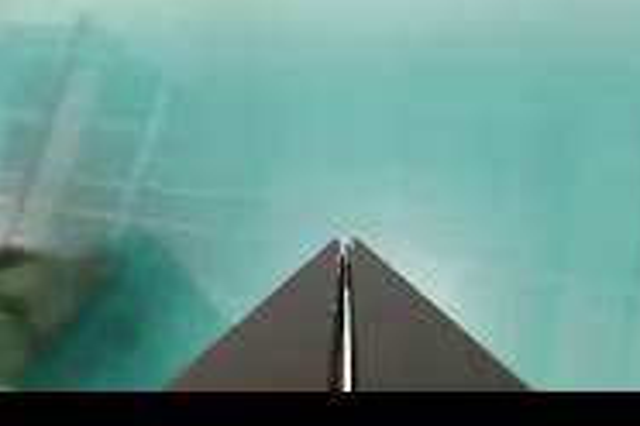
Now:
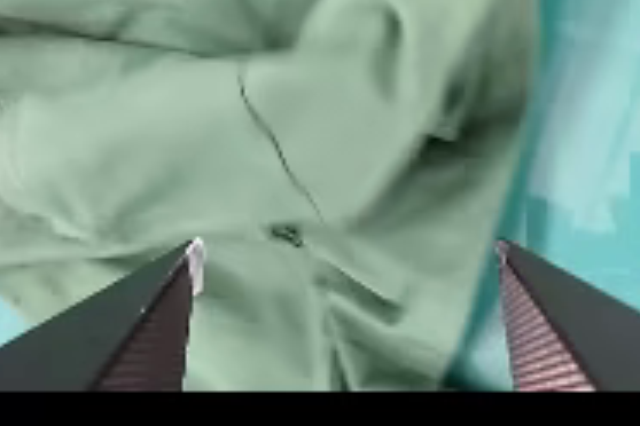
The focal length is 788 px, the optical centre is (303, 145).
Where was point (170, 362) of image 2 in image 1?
on the gripper
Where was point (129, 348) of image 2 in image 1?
on the gripper
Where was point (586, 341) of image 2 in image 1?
on the gripper
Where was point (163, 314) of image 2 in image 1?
on the gripper
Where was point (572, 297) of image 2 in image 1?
on the gripper
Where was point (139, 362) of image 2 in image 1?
on the gripper
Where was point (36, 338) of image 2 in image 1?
on the gripper
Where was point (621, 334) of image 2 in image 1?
on the gripper
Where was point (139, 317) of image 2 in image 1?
on the gripper
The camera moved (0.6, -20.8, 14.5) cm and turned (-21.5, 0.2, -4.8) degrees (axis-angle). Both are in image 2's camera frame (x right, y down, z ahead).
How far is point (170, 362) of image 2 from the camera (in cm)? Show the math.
In image 1: it moves with the camera, so can't triangulate
Depth: about 15.1 cm
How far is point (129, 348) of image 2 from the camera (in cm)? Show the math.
In image 1: it moves with the camera, so can't triangulate
Depth: about 12.8 cm
